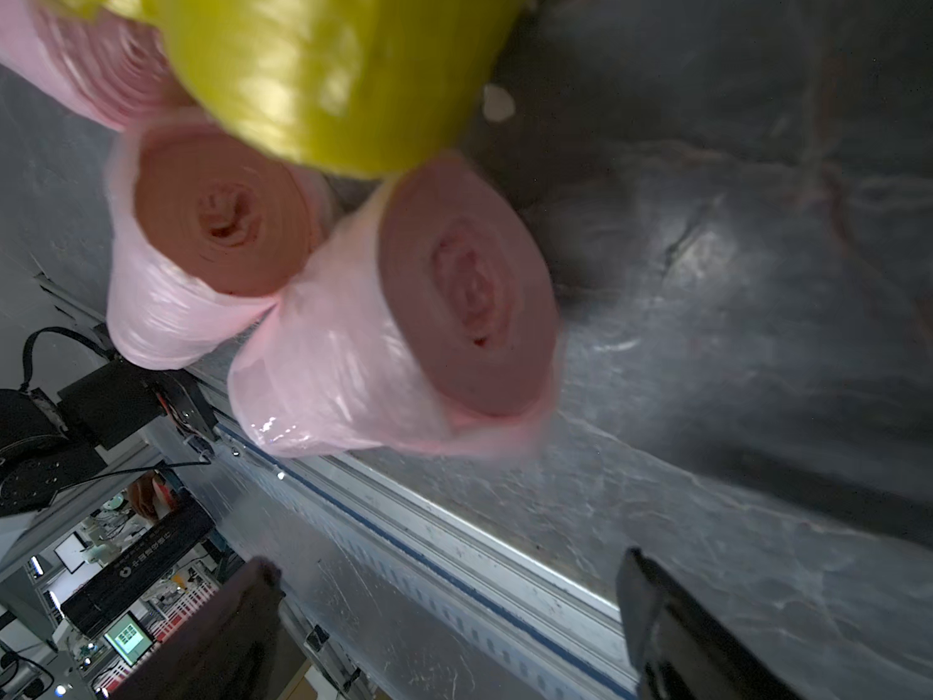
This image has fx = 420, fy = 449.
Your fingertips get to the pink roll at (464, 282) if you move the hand 0.0 cm right, 5.9 cm up and 1.7 cm forward.
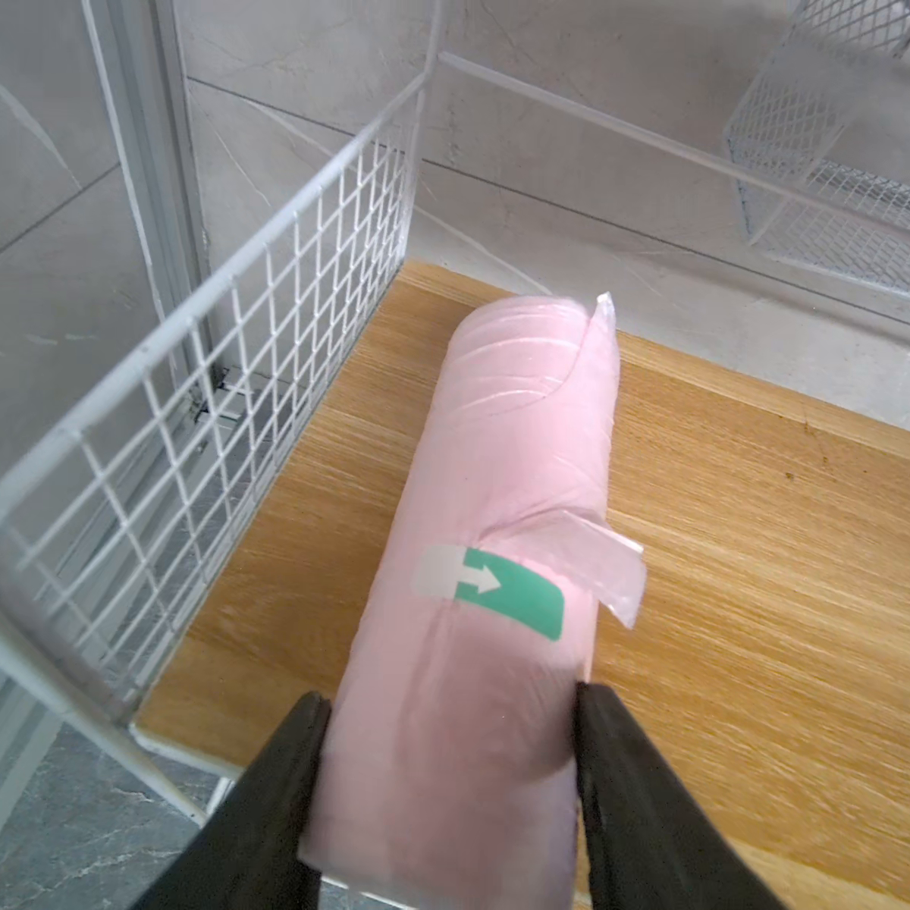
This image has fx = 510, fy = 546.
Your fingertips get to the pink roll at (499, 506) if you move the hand 0.9 cm right, 3.1 cm up and 2.2 cm forward.
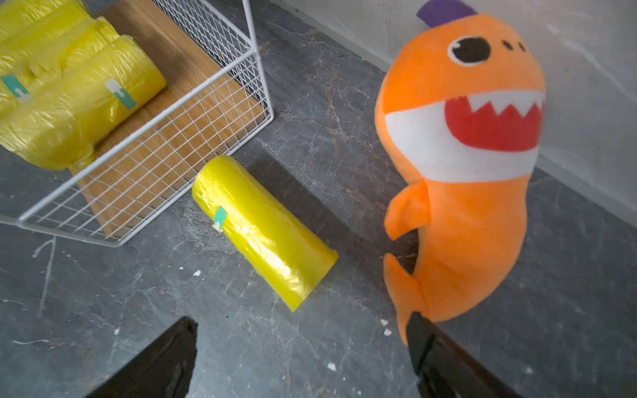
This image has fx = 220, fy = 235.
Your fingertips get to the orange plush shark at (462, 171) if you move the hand 10.2 cm right, 3.7 cm up and 7.9 cm forward.
